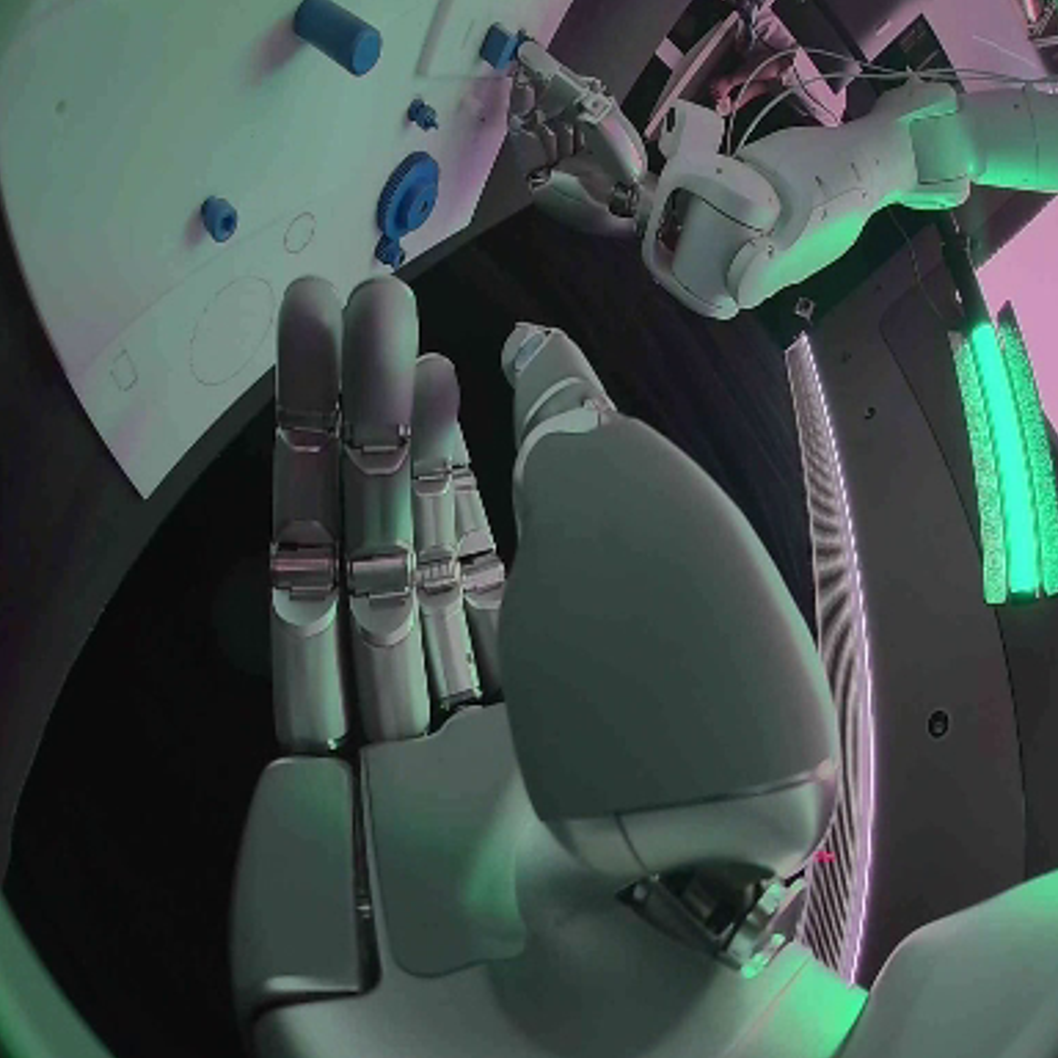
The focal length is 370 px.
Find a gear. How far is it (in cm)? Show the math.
Location: (403, 194)
Endpoints: (378, 258), (428, 157)
Span in the image = √((428 - 378)² + (258 - 157)²) = 113 px
Real span ≈ 7.9 cm
Distance = focal length · real span / span in the image = 370 · 7.9 / 113 = 25.9 cm
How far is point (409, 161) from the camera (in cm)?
22.6
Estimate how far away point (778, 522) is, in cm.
167.7
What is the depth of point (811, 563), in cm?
189.5
